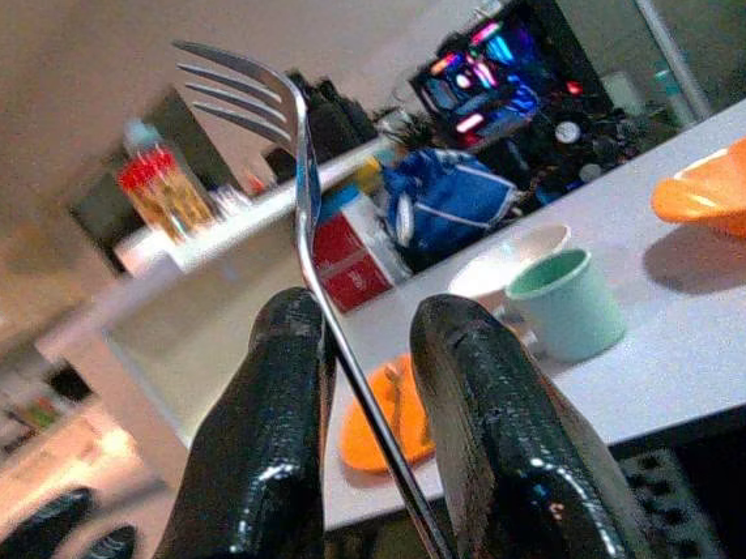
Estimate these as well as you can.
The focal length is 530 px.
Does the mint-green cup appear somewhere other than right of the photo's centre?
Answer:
no
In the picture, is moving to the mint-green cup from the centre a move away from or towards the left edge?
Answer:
away from
